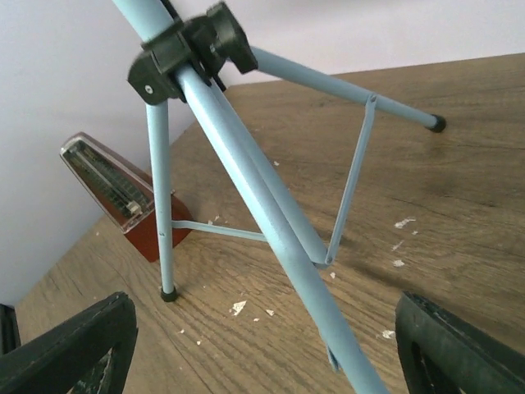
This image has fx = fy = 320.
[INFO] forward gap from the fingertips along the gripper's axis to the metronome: 13.4 inches
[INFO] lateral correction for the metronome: Left 8.1 inches
